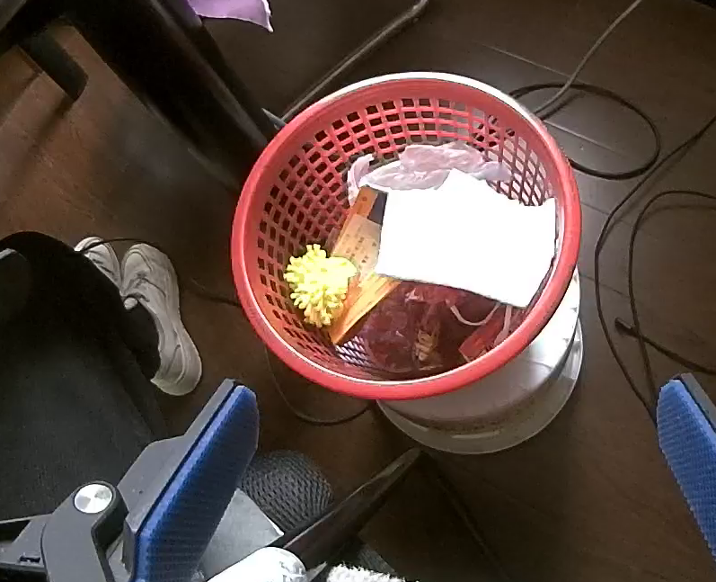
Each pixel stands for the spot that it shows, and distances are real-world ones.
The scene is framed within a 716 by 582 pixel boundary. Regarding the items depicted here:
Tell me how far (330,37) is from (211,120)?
597 mm

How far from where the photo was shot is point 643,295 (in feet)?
2.161

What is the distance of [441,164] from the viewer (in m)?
0.373

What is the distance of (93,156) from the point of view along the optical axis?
1040mm

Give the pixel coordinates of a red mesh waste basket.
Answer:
(269, 199)

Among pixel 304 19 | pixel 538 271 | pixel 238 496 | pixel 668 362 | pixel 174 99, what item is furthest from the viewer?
pixel 304 19

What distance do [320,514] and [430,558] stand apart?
0.453 m

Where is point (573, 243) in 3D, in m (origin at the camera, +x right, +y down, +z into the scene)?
(0.116, -0.025, 0.281)

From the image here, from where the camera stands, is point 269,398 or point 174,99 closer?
point 174,99

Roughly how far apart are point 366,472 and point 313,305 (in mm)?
414

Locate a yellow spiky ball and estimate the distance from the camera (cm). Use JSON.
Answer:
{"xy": [319, 284], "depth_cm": 36.5}

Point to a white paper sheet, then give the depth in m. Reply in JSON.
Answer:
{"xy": [467, 244], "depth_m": 0.314}

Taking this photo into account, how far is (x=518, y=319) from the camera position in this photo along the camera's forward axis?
32.6 centimetres

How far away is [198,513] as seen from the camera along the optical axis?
9.3 centimetres

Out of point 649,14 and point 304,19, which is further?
point 304,19

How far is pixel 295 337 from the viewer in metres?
0.329

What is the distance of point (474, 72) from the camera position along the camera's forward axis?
0.840 meters

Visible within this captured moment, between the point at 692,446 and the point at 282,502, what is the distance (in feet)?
0.727

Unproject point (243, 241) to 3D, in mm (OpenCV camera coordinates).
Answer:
(-70, -29, 334)

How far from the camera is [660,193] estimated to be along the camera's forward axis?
69.1 centimetres
